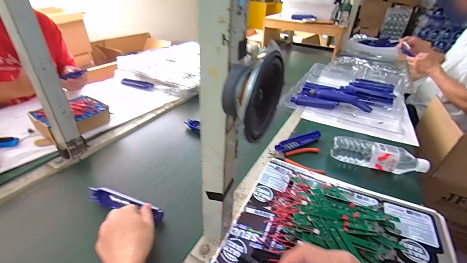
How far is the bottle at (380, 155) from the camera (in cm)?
61.3
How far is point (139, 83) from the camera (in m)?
1.004
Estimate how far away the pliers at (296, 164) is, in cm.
63.9
